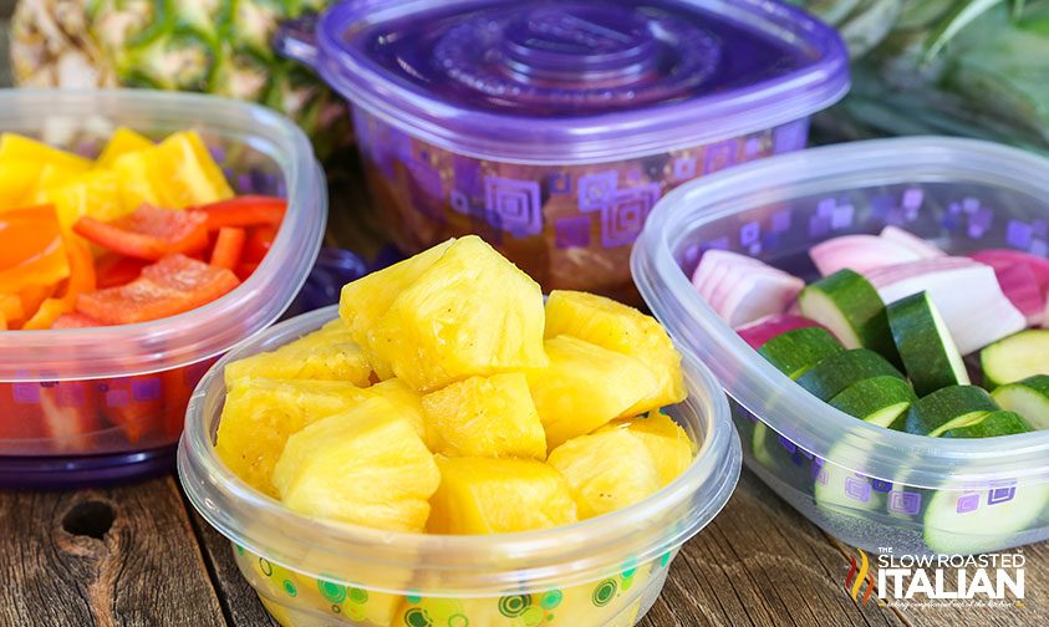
Q: Along the viewing direction, how far away is the zucchini slice @ column 845, row 372?
A: Roughly 19.0 inches.
Q: The zucchini slice @ column 845, row 372 from the red bell pepper slice @ column 159, row 292, distance?
A: 7.4 inches
Q: Can you tell how far the red bell pepper slice @ column 159, row 292 is from the camera?
A: Around 19.9 inches.
Q: Depth to the pineapple chunk @ column 463, row 320, please.
A: Looks like 16.9 inches.
Q: How much distance separates the camera from the spot at column 509, row 321?
A: The camera is 17.1 inches from the spot at column 509, row 321.
Q: Judging from the image, how far is the spot at column 443, row 141 from the pineapple chunk @ column 463, row 320?
A: Estimated: 5.4 inches.
Q: At what distance from the camera does the spot at column 443, row 141 appear?
A: Looks like 21.8 inches.
Q: Is the spot at column 177, row 380 less than 7.9 inches from the camera? Write 1 for yes and 0 for no.
A: 0
